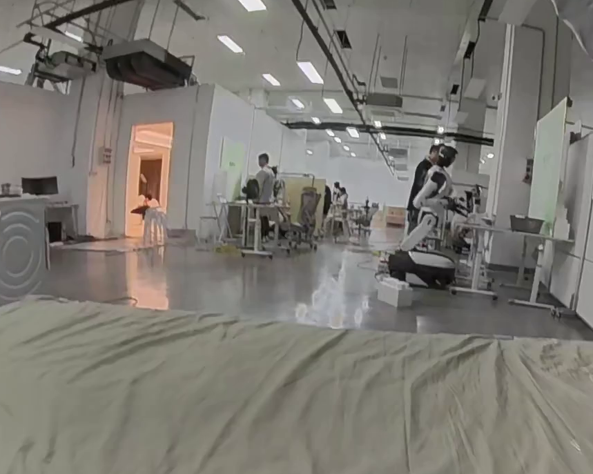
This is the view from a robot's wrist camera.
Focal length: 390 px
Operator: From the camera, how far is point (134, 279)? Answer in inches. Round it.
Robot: 167 in
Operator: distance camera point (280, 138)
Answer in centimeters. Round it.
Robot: 788 cm
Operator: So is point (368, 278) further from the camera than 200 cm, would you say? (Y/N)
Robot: Y
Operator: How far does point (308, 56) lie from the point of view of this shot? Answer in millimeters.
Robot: 7331 mm
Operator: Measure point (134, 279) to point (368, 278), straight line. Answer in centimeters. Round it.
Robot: 264 cm
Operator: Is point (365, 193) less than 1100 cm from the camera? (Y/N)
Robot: Y
